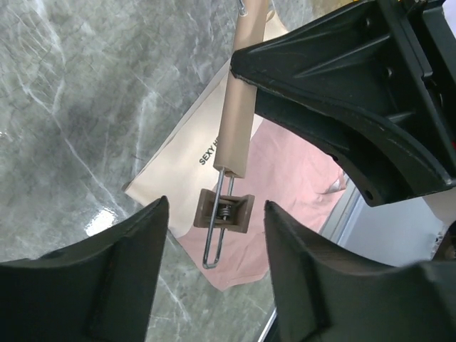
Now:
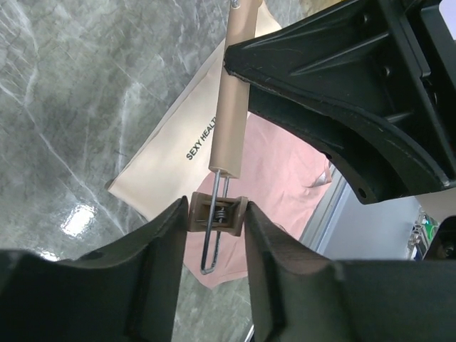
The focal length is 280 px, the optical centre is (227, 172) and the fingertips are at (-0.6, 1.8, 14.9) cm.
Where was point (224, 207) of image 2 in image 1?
[228, 205]
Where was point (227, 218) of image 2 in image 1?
[231, 215]
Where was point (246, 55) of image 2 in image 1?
[251, 59]
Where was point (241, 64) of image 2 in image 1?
[246, 67]
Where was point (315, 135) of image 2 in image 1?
[320, 136]
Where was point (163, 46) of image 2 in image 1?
[178, 58]
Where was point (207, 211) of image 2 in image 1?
[212, 208]
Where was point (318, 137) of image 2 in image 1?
[324, 138]
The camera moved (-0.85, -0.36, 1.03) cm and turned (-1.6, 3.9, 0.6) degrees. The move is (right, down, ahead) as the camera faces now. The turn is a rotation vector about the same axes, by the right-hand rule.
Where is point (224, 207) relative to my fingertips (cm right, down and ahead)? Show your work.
Match in image 1: (228, 205)
Lens distortion: small
Corrected for the turn = (228, 205) rotated by (1.6, -3.9, -0.6) degrees = (209, 197)
Shift in x = 209 − 224 = -15 px
Pixels from centre = 209 − 227 = -18 px
Depth = (focal length × move right − pixels from centre × move ahead) ÷ shift = (280 × (-0.85) − (-18) × 1.03) ÷ (-15) = (-238 − (-18.54)) ÷ (-15) = -219.46 ÷ (-15) = 14.6 cm
Right of the camera = (x − centre x) × depth ÷ focal length = (224 − 227) × 14.6 ÷ 280 = -0.2 cm
Down from the camera = (y − centre y) × depth ÷ focal length = (207 − 172) × 14.6 ÷ 280 = 1.8 cm
Offset = (right, down, depth) − fingertips = (-0.2, 1.8, 14.6) − (-0.6, 1.8, 14.9) = (0.4, 0.0, -0.3) cm
Would closing now pinch that exact spot? yes
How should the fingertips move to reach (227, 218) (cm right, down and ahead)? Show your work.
Match in image 1: (231, 215)
Lens distortion: small
Corrected for the turn = (231, 215) rotated by (1.6, -3.9, -0.6) degrees = (212, 207)
Shift in x = 212 − 227 = -15 px
Pixels from centre = 212 − 227 = -15 px
Depth = (focal length × move right − pixels from centre × move ahead) ÷ shift = (280 × (-0.85) − (-15) × 1.03) ÷ (-15) = (-238 − (-15.45)) ÷ (-15) = -222.55 ÷ (-15) = 14.8 cm
Right of the camera = (x − centre x) × depth ÷ focal length = (227 − 227) × 14.8 ÷ 280 = 0.0 cm
Down from the camera = (y − centre y) × depth ÷ focal length = (218 − 172) × 14.8 ÷ 280 = 2.4 cm
Offset = (right, down, depth) − fingertips = (0.0, 2.4, 14.8) − (-0.6, 1.8, 14.9) = (0.6, 0.6, -0.1) cm
Would closing now pinch that exact spot? yes
